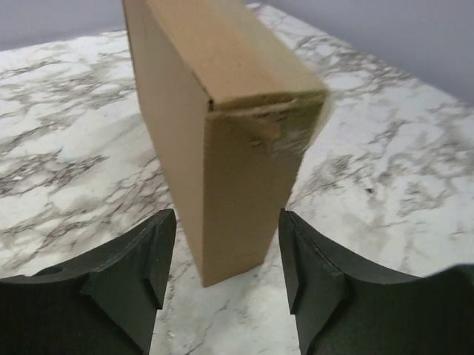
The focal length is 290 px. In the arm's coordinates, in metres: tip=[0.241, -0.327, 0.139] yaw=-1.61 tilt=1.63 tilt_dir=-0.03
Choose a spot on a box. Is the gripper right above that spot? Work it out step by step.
Box: at (234, 109)
Going straight down, the gripper lands at: (216, 307)
Gap right in the picture ≈ -0.001 m
Gap up in the picture ≈ 0.016 m
Picture right, in the arm's axes = (cos(yaw), sin(yaw)) = (cos(-1.61), sin(-1.61)) = (-0.039, -0.999)
Picture up, in the arm's axes = (-sin(yaw), cos(yaw)) = (0.999, -0.039)
Move = gap right × picture right + gap up × picture up = -0.001 × (-0.039, -0.999) + 0.016 × (0.999, -0.039) = (0.016, 0.000) m
Goal = tip + move = (0.241, -0.327) + (0.016, 0.000) = (0.257, -0.327) m
Distance to move = √(0.016² + 0.000²) = 0.016 m
Lined up (within 0.02 m)? 0.016 < 0.02, so yes
